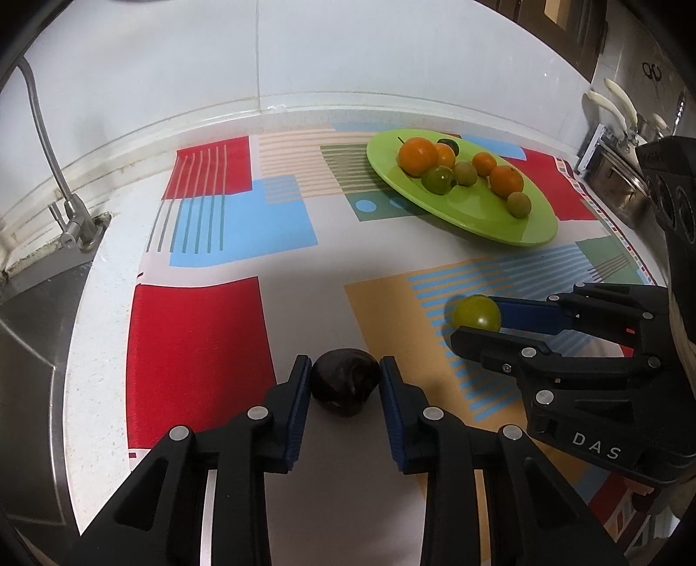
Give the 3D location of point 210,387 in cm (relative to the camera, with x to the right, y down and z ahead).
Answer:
(-6.6, 4.5, 11.5)

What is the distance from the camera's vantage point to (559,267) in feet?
0.644

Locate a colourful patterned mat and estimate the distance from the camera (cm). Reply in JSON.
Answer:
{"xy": [200, 340], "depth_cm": 12.8}

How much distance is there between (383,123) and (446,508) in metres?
0.362

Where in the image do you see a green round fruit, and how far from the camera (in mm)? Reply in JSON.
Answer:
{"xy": [477, 311], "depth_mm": 129}

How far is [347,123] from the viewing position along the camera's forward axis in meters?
0.275

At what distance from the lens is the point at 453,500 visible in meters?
0.044

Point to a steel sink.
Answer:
[26, 348]

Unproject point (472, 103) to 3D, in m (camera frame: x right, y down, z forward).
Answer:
(0.193, -0.290, 0.292)

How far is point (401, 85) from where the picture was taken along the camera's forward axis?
25.8 centimetres

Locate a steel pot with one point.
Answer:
[618,183]

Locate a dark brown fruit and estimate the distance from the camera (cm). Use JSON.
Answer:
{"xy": [345, 381], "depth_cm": 10.0}

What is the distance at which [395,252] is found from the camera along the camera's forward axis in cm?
18.1

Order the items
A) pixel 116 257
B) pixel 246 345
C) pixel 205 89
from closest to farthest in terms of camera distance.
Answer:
pixel 246 345 < pixel 116 257 < pixel 205 89

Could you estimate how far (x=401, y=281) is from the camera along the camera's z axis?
167 mm

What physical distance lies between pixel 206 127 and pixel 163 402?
0.909ft

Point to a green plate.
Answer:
(474, 218)

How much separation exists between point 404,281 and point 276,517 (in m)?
0.151

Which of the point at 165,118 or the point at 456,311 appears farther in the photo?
the point at 165,118

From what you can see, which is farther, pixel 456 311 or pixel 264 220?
pixel 264 220

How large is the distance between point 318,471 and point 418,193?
0.203m

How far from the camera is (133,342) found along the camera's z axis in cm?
11.1

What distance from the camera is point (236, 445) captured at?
62 millimetres
